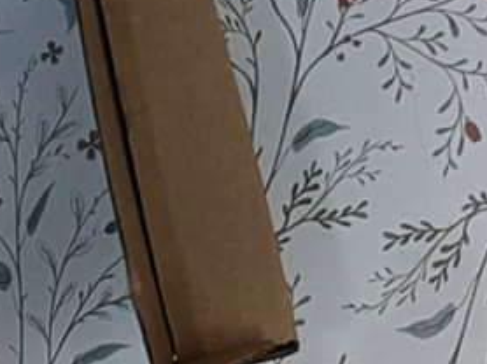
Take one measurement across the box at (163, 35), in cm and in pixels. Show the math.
Actual span ≈ 3.5 cm
Opposite edges: (85, 55), (218, 22)
Span in the image = √((218 - 85)² + (55 - 22)²) = 137 px
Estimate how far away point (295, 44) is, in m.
0.282
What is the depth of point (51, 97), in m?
0.306
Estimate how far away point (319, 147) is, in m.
0.269
